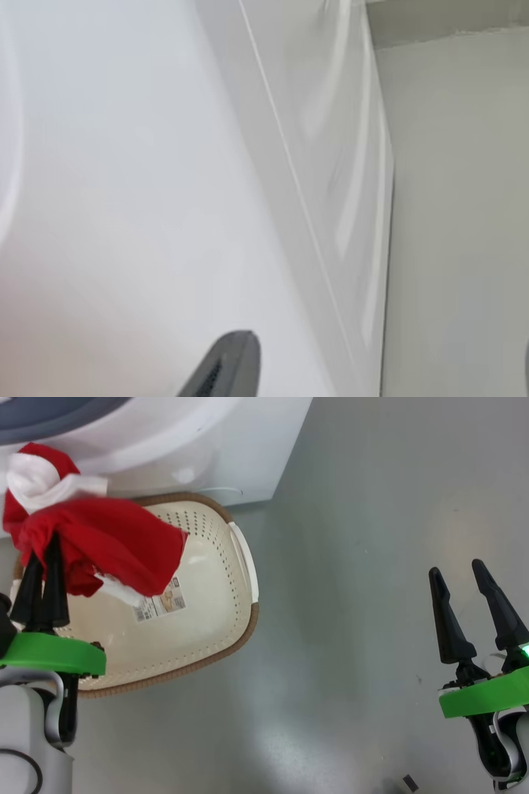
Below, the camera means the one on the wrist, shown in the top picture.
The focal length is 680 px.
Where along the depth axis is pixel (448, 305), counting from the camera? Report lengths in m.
0.585m
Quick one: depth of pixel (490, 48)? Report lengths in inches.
35.4in
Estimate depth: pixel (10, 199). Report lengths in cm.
33.9cm
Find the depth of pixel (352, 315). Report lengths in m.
0.451m
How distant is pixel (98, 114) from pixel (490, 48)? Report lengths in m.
0.731m
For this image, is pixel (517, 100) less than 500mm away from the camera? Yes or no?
No
